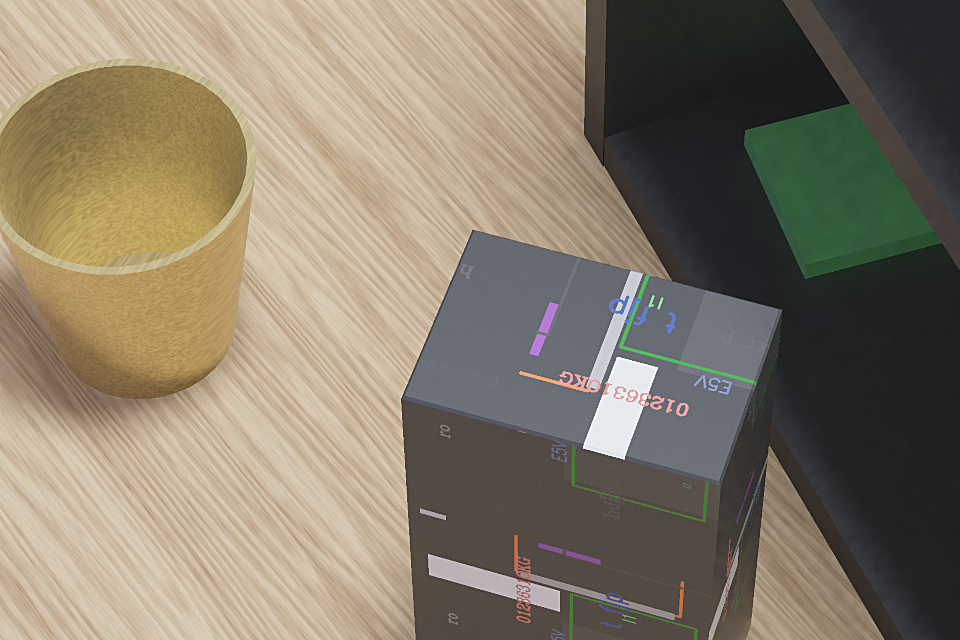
How far apart are the cup at x=129, y=202 and the tile at x=835, y=191 in real space, point to point?
24 centimeters.

How far apart are the box at x=586, y=452 and the point at x=615, y=261 in real space, point to point?
26 centimeters.

How far apart are the point at x=822, y=424 and the point at x=55, y=585 in real space, point to point?
26 centimeters.

How far apart are the point at x=790, y=88 and the point at x=646, y=84 in real space, point to point?
6 centimeters.

How far apart are the point at x=553, y=612 and the point at x=870, y=179 in real space, point to point?
24 centimeters.

